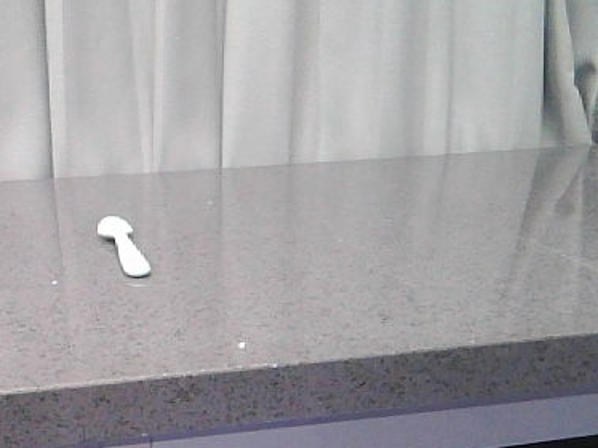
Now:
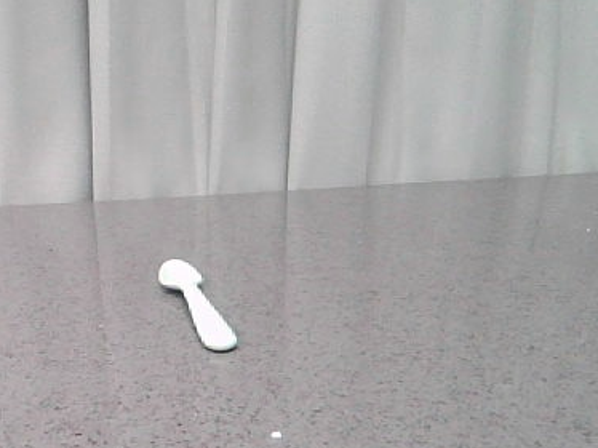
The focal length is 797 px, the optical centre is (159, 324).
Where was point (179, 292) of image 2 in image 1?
[112, 239]
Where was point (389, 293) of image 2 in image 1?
[279, 239]
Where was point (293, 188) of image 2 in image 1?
[226, 166]
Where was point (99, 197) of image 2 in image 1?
[58, 174]
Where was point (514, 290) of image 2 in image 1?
[376, 235]
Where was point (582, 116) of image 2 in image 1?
[475, 102]
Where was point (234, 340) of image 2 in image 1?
[148, 269]
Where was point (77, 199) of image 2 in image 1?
[39, 176]
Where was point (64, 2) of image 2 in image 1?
[25, 7]
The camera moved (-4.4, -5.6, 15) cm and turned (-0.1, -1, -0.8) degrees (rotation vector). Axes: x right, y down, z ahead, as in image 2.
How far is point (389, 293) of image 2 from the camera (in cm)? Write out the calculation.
In image 1: (279, 239)
Lens distortion: small
Corrected for the turn = (279, 239) rotated by (0.1, 1, 0.8) degrees = (294, 239)
Parallax in x = 294 - 389 = -95 px
Pixels from centre = 294 - 159 = 135 px
Depth = (focal length * move right - pixels from centre * move ahead) / parallax = (797 * (-4.4) - 135 * 15) / (-95) = (-3506.8 - 2025) / (-95) = -5531.8 / (-95) = 58.2 cm
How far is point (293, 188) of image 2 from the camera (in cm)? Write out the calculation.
In image 1: (226, 166)
Lens distortion: small
Corrected for the turn = (226, 166) rotated by (0.1, 1, 0.8) degrees = (242, 165)
Parallax in x = 242 - 293 = -51 px
Pixels from centre = 242 - 159 = 83 px
Depth = (focal length * move right - pixels from centre * move ahead) / parallax = (797 * (-4.4) - 83 * 15) / (-51) = (-3506.8 - 1245) / (-51) = -4751.8 / (-51) = 93.2 cm
